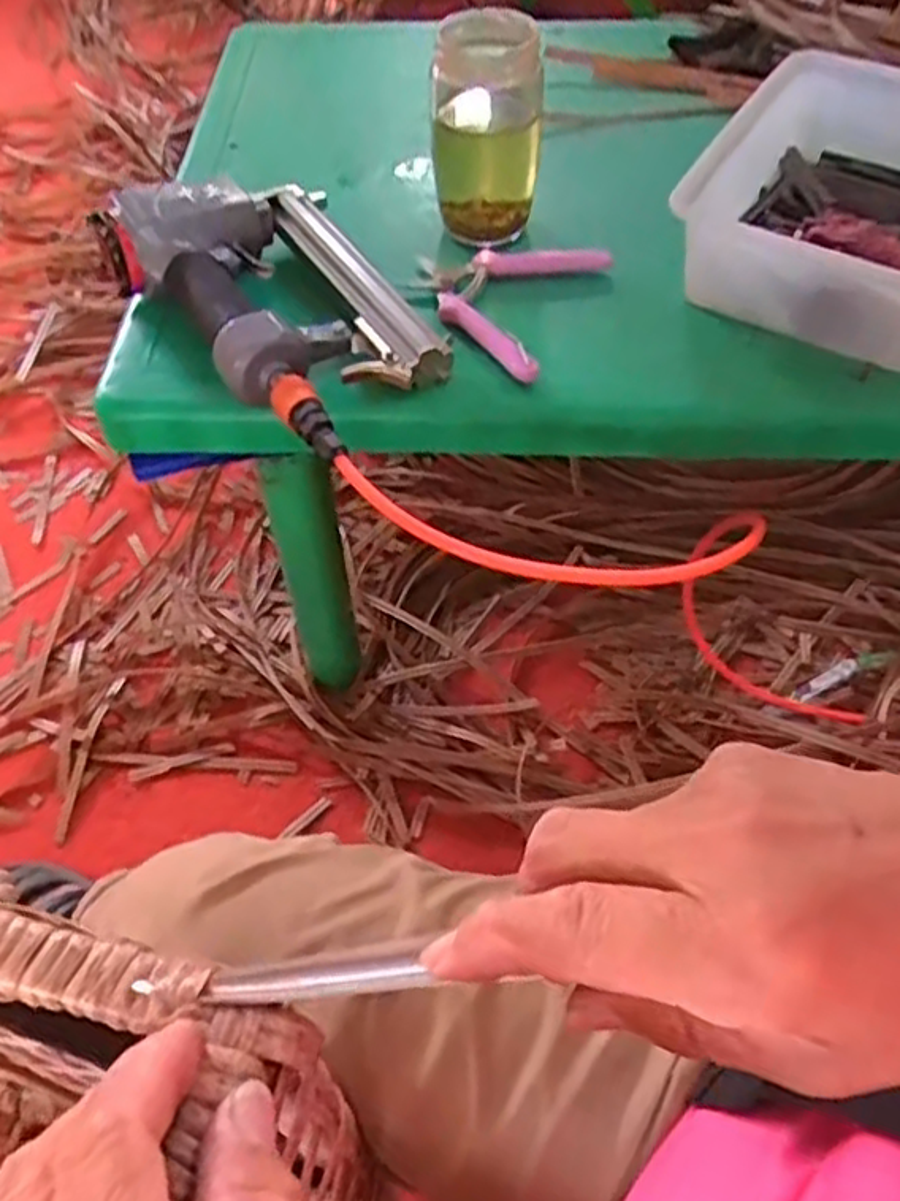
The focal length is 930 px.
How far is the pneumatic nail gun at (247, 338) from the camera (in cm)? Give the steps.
Edge pixels: (91, 218), (448, 372)
Physical size across the line of sight ≈ 25.8 cm
Apparent size = √((448 - 91)² + (372 - 218)²) = 389 px
Distance from the camera = focal length × physical size / apparent size = 930 × 25.8 / 389 = 61.7 cm
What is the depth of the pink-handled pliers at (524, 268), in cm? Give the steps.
Edge pixels: (421, 264), (613, 264)
Physical size across the line of sight ≈ 13.7 cm
Apparent size = 613 - 421 = 192 px
Distance from the camera = focal length × physical size / apparent size = 930 × 13.7 / 192 = 66.4 cm
